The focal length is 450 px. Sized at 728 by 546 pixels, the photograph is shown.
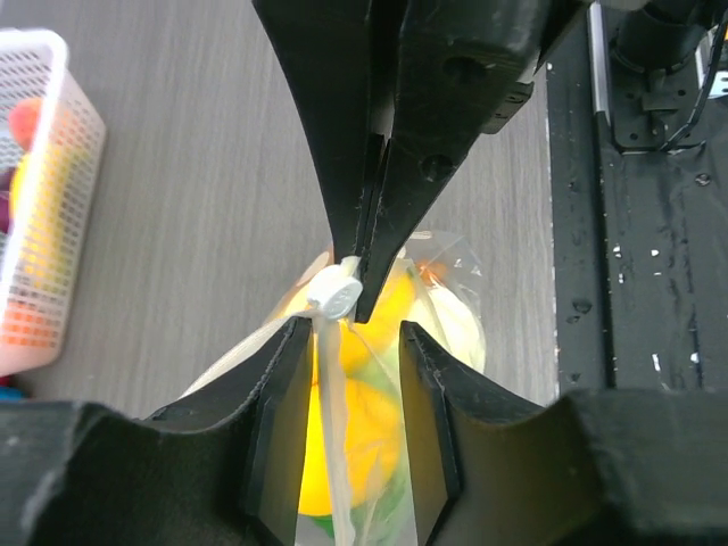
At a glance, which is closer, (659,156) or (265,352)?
(265,352)

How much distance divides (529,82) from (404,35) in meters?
0.057

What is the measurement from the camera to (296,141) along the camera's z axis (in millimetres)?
459

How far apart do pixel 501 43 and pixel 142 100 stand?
1.802 feet

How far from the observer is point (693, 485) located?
0.031 m

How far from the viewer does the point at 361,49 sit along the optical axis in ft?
0.276

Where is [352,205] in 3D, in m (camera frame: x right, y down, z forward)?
(-0.004, -0.020, 0.128)

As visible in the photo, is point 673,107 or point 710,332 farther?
point 673,107

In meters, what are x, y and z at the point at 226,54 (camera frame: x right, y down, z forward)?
(-0.158, -0.254, 0.507)

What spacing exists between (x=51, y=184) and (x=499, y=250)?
41.6cm

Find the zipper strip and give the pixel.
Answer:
[331,393]

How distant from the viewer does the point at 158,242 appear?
462 mm

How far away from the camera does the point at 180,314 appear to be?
436 mm

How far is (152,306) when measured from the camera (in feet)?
1.459

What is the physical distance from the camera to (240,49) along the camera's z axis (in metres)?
0.505

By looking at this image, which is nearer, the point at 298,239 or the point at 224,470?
the point at 224,470

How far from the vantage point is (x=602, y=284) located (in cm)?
37.3

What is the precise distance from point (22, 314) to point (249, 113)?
28.8 centimetres
